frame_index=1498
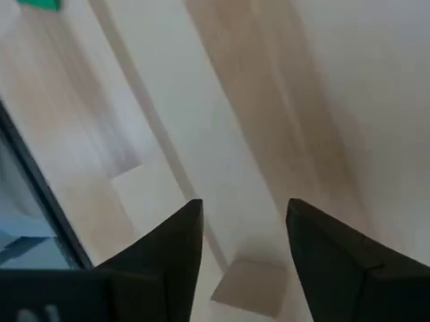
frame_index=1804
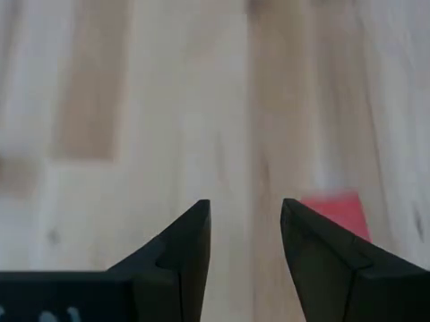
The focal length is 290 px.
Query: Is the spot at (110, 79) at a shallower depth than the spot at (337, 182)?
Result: no
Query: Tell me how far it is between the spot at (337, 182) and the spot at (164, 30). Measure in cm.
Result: 16.2
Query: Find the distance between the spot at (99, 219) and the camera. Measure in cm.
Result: 18.1
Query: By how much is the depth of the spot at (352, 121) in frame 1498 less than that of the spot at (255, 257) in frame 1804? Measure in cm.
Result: 6.0
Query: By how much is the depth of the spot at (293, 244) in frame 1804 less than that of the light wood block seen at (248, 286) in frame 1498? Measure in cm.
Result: 4.6
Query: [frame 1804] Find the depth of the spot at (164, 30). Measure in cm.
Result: 21.4
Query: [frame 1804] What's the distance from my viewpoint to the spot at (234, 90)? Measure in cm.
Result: 19.4
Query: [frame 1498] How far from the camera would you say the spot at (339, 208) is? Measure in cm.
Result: 11.7
